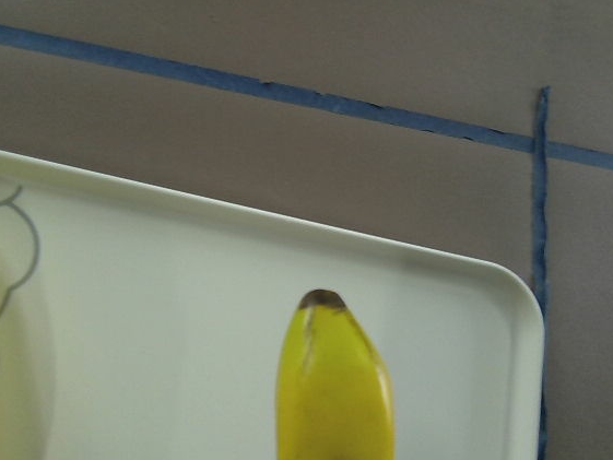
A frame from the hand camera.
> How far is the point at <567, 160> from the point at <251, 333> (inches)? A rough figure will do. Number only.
8
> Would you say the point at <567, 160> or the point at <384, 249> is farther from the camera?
point at <567, 160>
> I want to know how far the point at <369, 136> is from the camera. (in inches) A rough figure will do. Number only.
11
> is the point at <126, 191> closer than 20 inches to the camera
yes
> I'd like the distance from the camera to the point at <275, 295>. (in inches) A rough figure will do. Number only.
10
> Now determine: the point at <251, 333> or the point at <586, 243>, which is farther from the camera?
point at <586, 243>
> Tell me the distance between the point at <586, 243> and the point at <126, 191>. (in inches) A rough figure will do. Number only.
10
